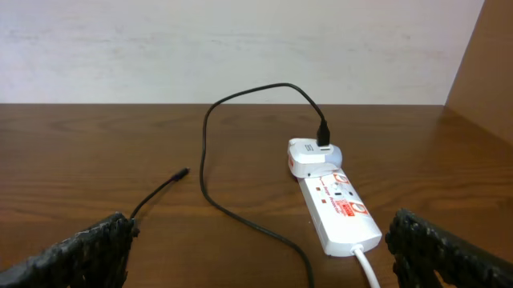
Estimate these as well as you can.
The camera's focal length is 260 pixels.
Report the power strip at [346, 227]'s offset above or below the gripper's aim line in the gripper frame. 4.9 in down
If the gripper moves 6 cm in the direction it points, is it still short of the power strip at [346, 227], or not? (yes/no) yes
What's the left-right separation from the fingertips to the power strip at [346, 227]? 3.8 in to the right
